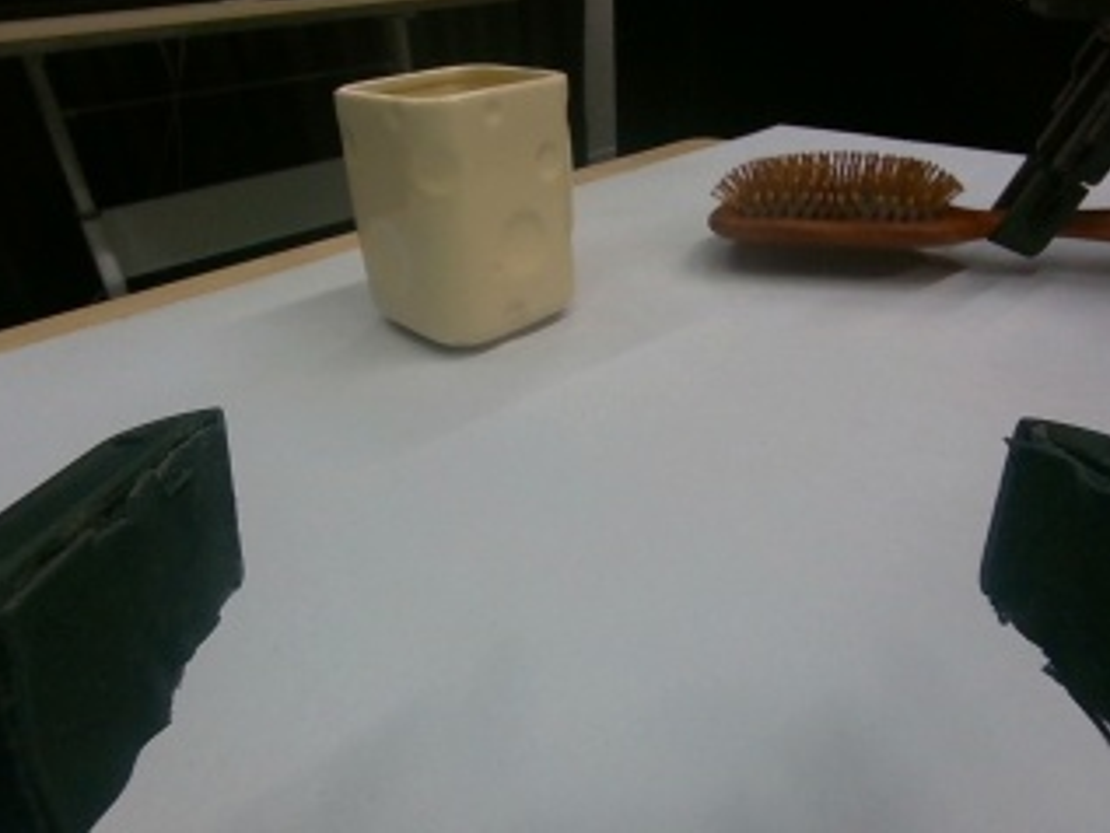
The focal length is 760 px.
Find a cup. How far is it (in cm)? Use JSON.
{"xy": [453, 131], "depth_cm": 29.7}
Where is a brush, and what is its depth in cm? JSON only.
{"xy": [852, 197], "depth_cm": 39.1}
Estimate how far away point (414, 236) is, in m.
0.324
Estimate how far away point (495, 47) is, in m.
2.188
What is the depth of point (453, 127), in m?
0.296
